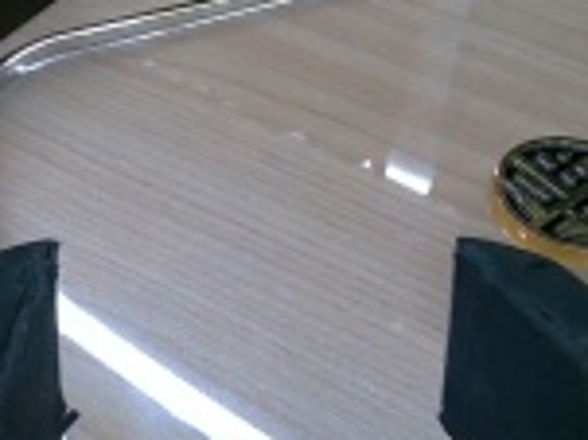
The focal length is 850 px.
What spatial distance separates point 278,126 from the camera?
0.24 metres

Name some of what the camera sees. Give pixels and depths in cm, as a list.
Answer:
- knob (574, 188): 18.9 cm

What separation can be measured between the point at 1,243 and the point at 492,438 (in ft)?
0.50

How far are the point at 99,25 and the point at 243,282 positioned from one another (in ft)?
0.36

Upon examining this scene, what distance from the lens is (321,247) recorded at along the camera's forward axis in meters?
0.21

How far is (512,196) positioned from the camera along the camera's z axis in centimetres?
18.7

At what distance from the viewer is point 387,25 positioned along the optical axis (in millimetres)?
272

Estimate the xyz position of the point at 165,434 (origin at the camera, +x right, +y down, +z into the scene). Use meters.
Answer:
(-0.027, 0.045, 0.177)

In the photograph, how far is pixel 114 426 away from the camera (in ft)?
0.58

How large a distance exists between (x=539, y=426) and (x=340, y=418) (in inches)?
4.06

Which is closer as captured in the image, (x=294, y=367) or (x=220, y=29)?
(x=294, y=367)

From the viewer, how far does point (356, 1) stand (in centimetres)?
27.9

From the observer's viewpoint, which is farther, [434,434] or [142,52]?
[142,52]

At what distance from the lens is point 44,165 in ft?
0.74

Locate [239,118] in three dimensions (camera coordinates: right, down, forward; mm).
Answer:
(-16, -29, 242)

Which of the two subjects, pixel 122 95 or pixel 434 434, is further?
pixel 122 95

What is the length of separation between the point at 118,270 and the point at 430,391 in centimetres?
7.8

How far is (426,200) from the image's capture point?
0.735ft
